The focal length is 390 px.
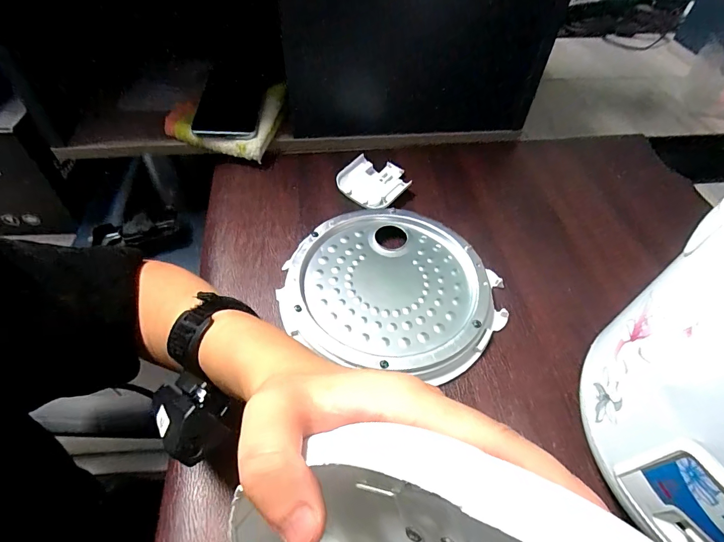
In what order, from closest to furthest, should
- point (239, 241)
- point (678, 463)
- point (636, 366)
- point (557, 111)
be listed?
point (678, 463)
point (636, 366)
point (239, 241)
point (557, 111)

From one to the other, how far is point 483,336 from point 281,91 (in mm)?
386

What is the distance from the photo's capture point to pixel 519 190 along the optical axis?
50.2 centimetres

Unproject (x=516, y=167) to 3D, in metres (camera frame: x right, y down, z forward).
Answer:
(0.205, -0.138, 0.523)

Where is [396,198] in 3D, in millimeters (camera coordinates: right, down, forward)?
(40, -84, 453)

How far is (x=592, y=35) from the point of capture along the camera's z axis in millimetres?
840

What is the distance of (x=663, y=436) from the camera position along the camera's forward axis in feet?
0.687

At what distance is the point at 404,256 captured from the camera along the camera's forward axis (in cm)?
39.6

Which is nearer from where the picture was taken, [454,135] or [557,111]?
[454,135]

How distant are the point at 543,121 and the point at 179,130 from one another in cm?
49.7

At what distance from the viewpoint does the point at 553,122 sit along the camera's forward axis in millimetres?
578

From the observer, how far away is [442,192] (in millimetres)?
482

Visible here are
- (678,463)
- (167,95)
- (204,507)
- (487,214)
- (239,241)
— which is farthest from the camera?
(167,95)

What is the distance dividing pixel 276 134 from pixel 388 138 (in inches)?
5.78

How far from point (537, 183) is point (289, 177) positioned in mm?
318

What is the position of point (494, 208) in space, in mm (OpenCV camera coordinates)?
(160, -76, 477)

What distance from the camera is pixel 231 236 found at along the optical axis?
410mm

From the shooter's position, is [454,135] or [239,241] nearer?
[239,241]

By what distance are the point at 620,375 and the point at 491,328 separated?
0.383 feet

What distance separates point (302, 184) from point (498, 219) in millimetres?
238

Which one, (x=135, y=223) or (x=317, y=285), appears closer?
(x=317, y=285)

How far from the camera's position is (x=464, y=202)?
0.475m

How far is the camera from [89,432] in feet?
1.340
